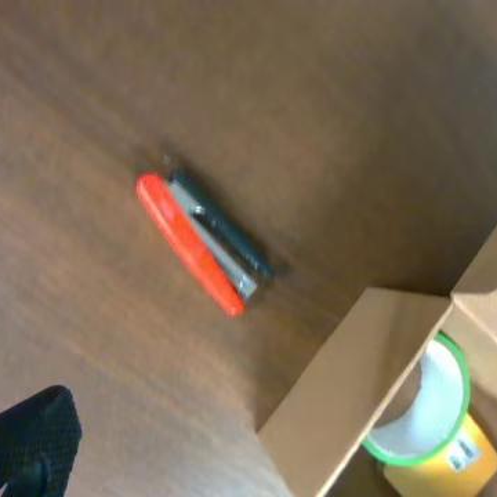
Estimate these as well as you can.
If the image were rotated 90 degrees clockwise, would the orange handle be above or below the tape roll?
above

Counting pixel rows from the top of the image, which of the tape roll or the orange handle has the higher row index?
the tape roll

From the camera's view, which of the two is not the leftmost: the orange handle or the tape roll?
the tape roll

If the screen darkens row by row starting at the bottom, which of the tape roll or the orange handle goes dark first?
the tape roll

